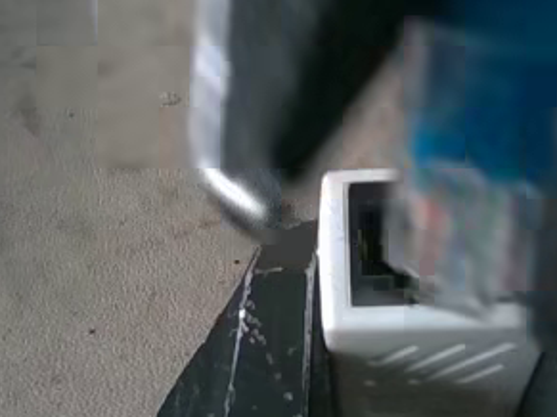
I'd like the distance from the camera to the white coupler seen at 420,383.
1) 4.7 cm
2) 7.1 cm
2) 7.1 cm
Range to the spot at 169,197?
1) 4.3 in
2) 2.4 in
1) 4.3 in
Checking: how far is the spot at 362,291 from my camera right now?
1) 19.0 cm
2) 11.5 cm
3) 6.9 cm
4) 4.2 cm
3) 6.9 cm
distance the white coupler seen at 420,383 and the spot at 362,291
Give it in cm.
1.1 cm
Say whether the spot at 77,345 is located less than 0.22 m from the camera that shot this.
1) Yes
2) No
1) Yes
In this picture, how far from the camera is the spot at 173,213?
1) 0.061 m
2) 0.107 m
2) 0.107 m
